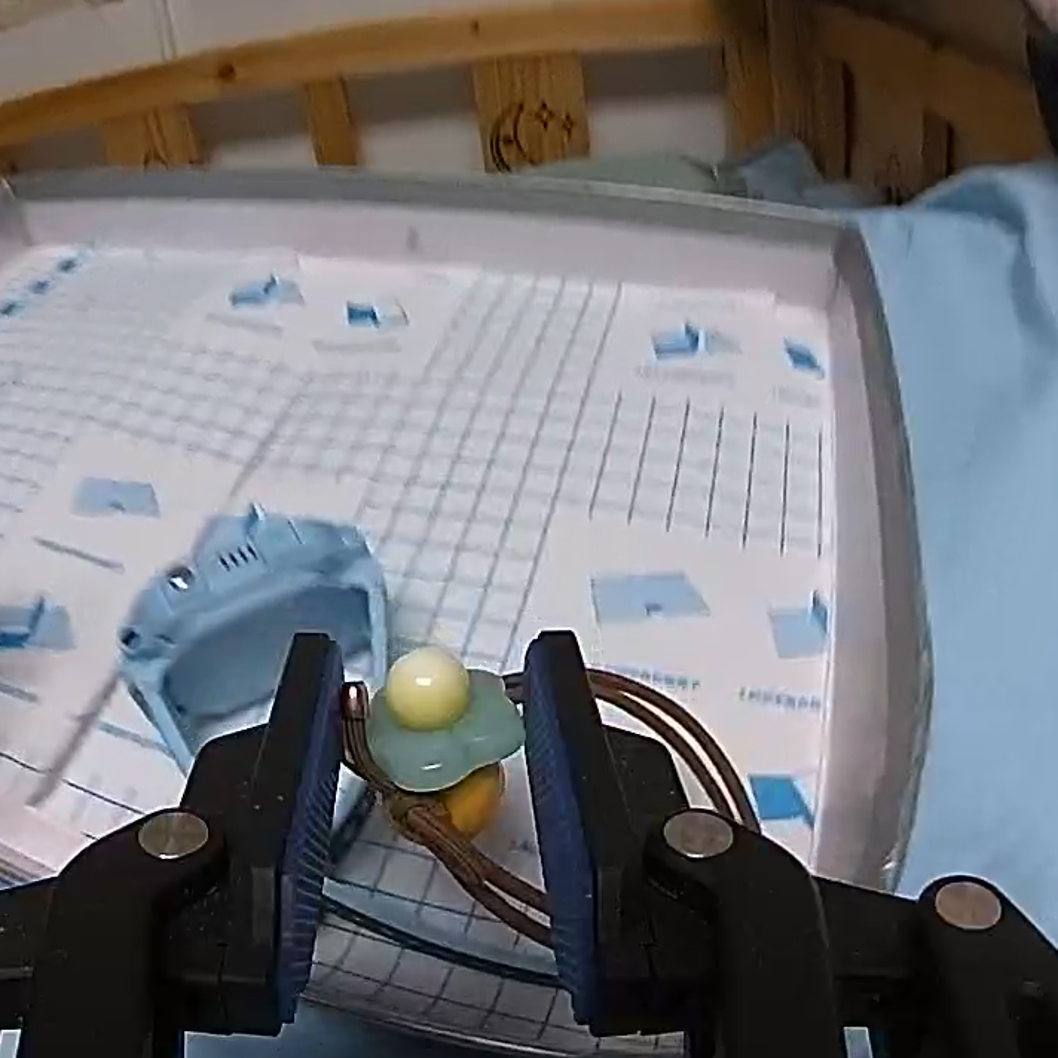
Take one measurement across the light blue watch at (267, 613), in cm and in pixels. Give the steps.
Real size ≈ 5.7 cm
Edge pixels: (122, 679), (378, 564)
Size in the image = sqrt((378 - 122)^2 + (679 - 564)^2) = 281 px
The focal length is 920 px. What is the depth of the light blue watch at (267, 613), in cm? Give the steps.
Depth = focal length * real size / size in the image = 920 * 5.7 / 281 = 18.7 cm
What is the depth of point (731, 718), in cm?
17.8
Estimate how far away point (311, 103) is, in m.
0.99
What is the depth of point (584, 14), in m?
0.89
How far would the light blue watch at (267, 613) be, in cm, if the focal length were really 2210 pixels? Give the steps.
Depth = focal length * real size / size in the image = 2210 * 5.7 / 281 = 44.8 cm
